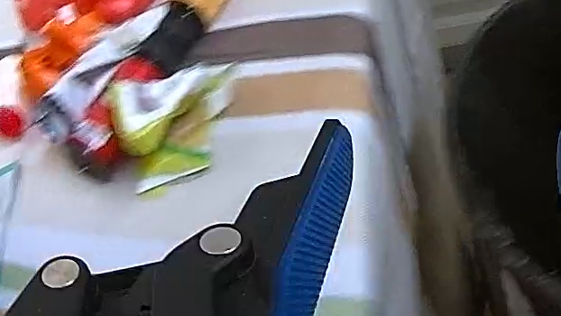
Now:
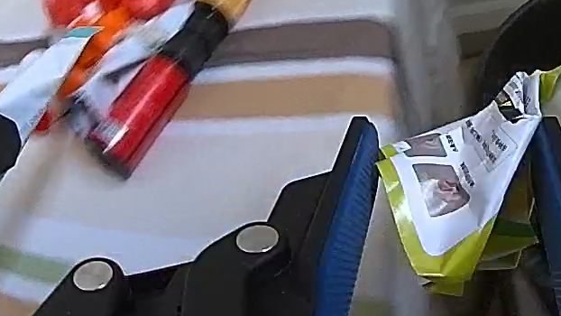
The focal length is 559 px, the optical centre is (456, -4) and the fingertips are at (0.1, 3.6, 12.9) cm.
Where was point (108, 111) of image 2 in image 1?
[84, 113]
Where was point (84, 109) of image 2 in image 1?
[60, 114]
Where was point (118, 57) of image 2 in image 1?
[92, 58]
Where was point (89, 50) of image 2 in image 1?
[63, 52]
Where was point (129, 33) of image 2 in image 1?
[103, 36]
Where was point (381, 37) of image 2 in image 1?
[358, 34]
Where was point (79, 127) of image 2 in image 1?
[55, 132]
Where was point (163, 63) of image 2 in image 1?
[139, 65]
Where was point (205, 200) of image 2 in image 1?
[178, 202]
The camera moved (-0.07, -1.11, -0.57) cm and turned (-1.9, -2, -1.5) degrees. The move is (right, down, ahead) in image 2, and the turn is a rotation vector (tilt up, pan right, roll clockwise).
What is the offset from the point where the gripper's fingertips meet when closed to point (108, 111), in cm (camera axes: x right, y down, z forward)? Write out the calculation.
Match in image 1: (84, 113)
Lens distortion: large, but it mostly cancels out here
With the camera's turn undone = (84, 113) rotated by (1.9, 2, 1.5) degrees = (111, 82)
Parallax in y = 82 - 111 = -29 px
Pixels from centre = 82 - (-4) = 86 px
Depth = (focal length * move down - pixels from centre * move ahead) / parallax = (559 * (-1.11) - 86 * (-0.57)) / (-29) = (-620.49 - (-49.02)) / (-29) = -571.47 / (-29) = 19.7 cm
Right of the camera ~ -14.6 cm
Down from the camera ~ 4.8 cm
Offset = (right, down, depth) - fingertips = (-14.6, 4.8, 19.7) - (0.1, 3.6, 12.9) = (-14.7, 1.2, 6.8) cm
Between the fingers? no
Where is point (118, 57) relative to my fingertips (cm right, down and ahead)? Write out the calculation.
Match in image 1: (92, 58)
Lens distortion: large, but it mostly cancels out here
With the camera's turn undone = (92, 58) rotated by (1.9, 2, 1.5) degrees = (119, 29)
Parallax in y = 29 - 57 = -28 px
Pixels from centre = 29 - (-4) = 33 px
Depth = (focal length * move down - pixels from centre * move ahead) / parallax = (559 * (-1.11) - 33 * (-0.57)) / (-28) = (-620.49 - (-18.81)) / (-28) = -601.68 / (-28) = 21.5 cm
Right of the camera ~ -15.1 cm
Down from the camera ~ 2.7 cm
Offset = (right, down, depth) - fingertips = (-15.1, 2.7, 21.5) - (0.1, 3.6, 12.9) = (-15.2, -0.9, 8.6) cm
Between the fingers? no
